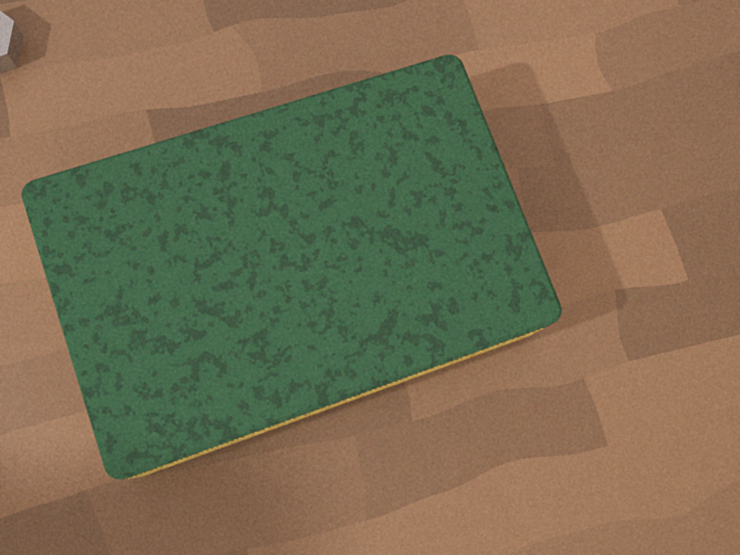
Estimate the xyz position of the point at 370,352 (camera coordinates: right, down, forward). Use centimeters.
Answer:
(0.0, 1.7, 19.9)

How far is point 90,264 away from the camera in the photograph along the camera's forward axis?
0.649ft

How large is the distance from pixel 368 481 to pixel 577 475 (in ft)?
0.177

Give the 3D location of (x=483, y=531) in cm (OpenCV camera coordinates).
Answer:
(2.8, 6.4, 21.9)

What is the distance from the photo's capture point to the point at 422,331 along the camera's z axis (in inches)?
7.94

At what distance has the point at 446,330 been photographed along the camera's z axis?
202 mm

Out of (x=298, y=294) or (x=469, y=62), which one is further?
(x=469, y=62)

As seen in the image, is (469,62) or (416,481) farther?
(469,62)

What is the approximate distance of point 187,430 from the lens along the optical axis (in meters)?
0.192

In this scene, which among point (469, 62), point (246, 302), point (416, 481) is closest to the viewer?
point (246, 302)

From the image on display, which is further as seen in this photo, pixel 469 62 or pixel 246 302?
pixel 469 62

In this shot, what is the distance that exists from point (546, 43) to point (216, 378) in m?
0.133

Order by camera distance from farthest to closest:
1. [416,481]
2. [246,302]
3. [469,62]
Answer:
[469,62]
[416,481]
[246,302]

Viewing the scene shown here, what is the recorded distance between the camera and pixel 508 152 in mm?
240

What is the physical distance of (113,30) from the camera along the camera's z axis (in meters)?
0.237

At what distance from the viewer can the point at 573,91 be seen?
9.67 inches

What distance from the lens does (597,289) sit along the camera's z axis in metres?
0.234

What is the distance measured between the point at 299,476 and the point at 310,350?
3.8 cm

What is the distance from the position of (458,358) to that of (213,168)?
73 mm

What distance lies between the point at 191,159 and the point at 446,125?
6.2cm

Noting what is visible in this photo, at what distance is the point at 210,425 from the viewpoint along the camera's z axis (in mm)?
193

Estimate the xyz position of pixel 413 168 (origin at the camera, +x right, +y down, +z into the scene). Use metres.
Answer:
(0.010, -0.026, 0.209)

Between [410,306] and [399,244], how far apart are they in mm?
15
